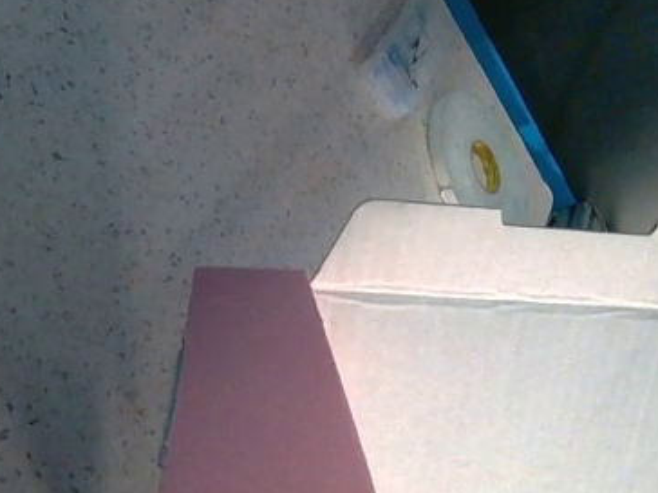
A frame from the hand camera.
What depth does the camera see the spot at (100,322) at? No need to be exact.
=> 0.27 metres, roughly.
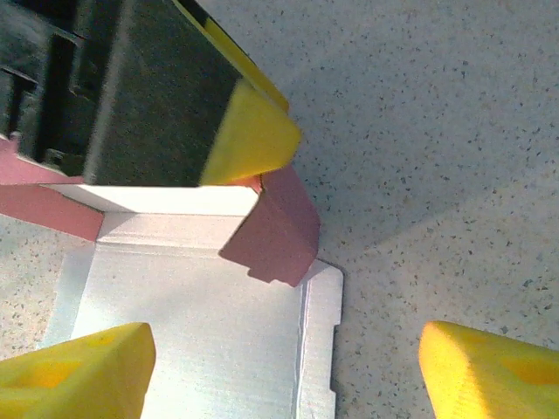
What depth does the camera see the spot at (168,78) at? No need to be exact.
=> 0.09 metres, roughly.
